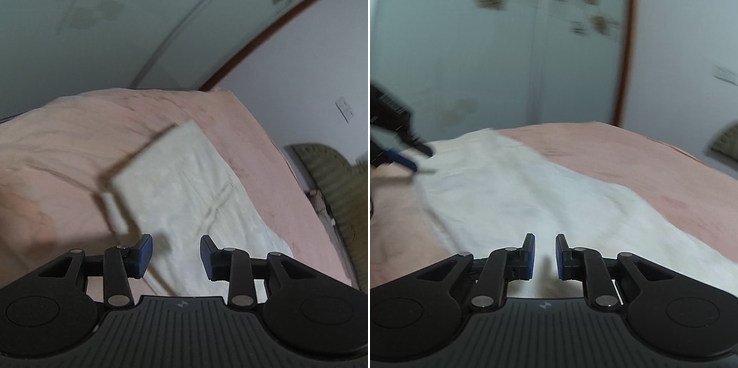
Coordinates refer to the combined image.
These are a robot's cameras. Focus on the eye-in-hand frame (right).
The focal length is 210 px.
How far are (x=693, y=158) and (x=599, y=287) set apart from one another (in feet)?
2.111

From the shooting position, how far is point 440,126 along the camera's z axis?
0.721 meters

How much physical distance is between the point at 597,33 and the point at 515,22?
64.0cm

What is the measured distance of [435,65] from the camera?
1.963 ft

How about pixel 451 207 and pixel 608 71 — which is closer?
pixel 451 207

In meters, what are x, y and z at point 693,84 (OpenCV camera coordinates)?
(0.956, -0.686, 1.103)

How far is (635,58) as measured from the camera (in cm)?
135.0

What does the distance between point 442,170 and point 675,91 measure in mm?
1524

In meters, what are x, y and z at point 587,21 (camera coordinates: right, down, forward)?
(0.210, -0.984, 0.999)

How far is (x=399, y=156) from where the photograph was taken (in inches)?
9.59

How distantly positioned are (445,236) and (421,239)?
2.9 centimetres

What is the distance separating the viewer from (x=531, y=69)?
2.979 ft

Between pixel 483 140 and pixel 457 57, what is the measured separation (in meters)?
0.527

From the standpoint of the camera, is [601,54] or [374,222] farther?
[601,54]

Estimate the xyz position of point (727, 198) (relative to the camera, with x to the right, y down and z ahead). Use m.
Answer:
(0.390, 0.029, 0.358)

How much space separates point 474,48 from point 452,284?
87.5 cm

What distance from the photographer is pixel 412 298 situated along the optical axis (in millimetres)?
48

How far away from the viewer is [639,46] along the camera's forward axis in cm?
128.8

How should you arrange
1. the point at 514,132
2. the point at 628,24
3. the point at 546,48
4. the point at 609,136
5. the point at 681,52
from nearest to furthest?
the point at 514,132 < the point at 609,136 < the point at 546,48 < the point at 681,52 < the point at 628,24

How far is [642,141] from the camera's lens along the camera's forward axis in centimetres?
55.9

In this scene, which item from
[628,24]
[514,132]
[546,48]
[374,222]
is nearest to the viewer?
[374,222]

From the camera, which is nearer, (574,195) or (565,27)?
(574,195)

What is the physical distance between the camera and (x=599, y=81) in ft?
4.315
